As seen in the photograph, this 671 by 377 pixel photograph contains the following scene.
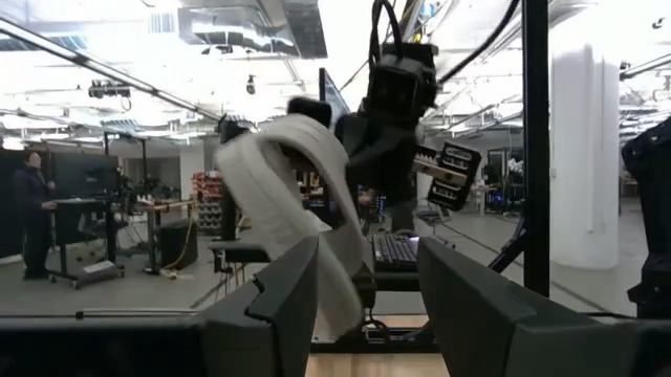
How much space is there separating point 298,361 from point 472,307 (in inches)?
1.56

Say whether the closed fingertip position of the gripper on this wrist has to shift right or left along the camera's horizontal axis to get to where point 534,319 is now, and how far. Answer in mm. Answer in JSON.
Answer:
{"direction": "right", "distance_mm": 23}

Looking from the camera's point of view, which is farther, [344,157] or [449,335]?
[344,157]

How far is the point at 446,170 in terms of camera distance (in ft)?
0.93

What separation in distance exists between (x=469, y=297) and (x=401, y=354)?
0.67 meters

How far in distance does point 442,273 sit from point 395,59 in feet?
0.85

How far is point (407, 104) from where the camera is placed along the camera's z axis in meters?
0.29

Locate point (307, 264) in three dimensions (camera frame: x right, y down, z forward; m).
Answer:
(-0.007, 0.018, 0.083)

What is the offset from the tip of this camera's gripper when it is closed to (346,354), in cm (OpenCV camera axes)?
(0.6, 30.1, 55.3)

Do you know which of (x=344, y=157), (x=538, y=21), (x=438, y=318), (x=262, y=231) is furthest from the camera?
(x=538, y=21)

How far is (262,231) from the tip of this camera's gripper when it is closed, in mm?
101

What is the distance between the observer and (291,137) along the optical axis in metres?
0.21

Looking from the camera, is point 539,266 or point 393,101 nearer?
point 393,101

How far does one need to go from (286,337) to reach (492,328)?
3.9cm

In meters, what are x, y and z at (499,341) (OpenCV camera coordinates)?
(0.029, 0.028, 0.062)

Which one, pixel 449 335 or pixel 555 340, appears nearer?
pixel 555 340

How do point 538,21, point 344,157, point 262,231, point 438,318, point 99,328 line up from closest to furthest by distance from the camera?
point 99,328 < point 438,318 < point 262,231 < point 344,157 < point 538,21

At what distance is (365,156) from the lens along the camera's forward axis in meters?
0.26

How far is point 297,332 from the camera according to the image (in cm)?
7.4

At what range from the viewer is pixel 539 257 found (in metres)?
0.63

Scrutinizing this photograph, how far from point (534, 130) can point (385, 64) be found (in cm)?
45.9

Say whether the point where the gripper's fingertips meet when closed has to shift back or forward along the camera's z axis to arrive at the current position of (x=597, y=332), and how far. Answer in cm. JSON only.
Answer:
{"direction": "back", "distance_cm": 6.8}

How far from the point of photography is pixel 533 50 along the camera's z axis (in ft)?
2.01

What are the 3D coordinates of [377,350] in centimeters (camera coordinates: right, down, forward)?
(7.9, 31.9, 67.6)

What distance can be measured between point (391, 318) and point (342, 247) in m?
0.67

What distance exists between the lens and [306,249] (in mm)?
93

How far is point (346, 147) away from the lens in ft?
0.90
